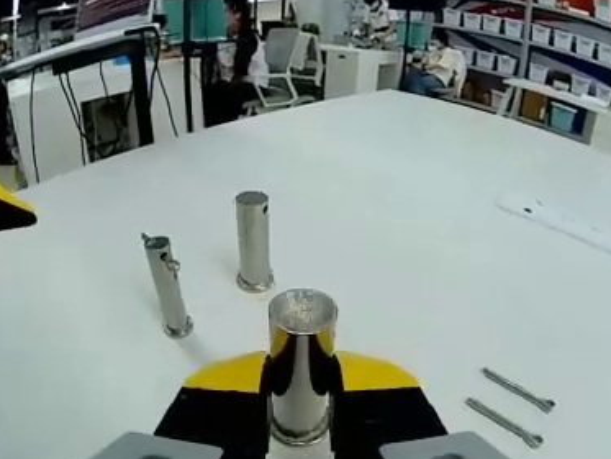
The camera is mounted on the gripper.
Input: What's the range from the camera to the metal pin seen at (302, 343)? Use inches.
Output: It's 3.7 inches away.
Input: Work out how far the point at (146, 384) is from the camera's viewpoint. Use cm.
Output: Its depth is about 15.5 centimetres.
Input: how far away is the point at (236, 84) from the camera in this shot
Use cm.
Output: The depth is 218.2 centimetres.
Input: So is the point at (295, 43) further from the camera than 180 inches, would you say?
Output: No
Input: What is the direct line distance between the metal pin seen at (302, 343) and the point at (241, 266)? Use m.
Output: Approximately 0.134 metres.
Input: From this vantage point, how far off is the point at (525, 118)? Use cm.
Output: It's roughly 376.4 centimetres from the lens.
